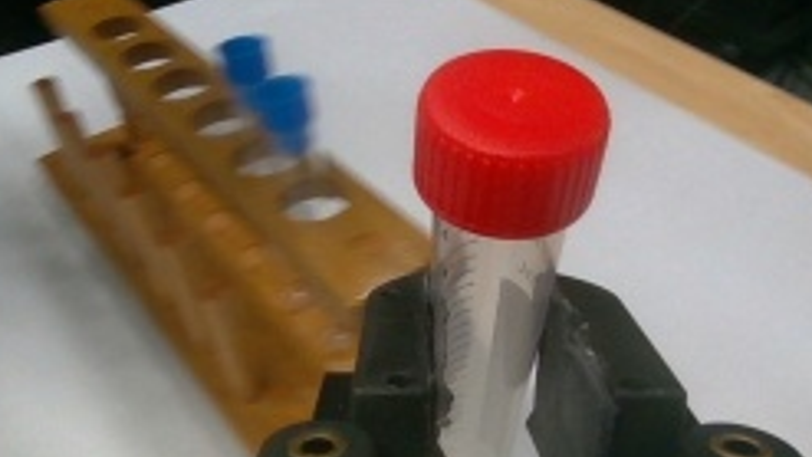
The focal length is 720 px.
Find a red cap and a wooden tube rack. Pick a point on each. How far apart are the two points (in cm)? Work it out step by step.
Red cap: pixel (511, 110), depth ≈ 6.2 cm
Wooden tube rack: pixel (284, 241), depth ≈ 21.4 cm
Gap across the image ≈ 4.8 cm
Depth gap = 21.4 - 6.2 = 15.2 cm
Distance = √(gap across the image² + depth gap²) = √(4.8² + 15.2²) = 15.9 cm
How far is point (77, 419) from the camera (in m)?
0.272
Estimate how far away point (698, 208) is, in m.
0.351
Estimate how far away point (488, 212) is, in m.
0.064
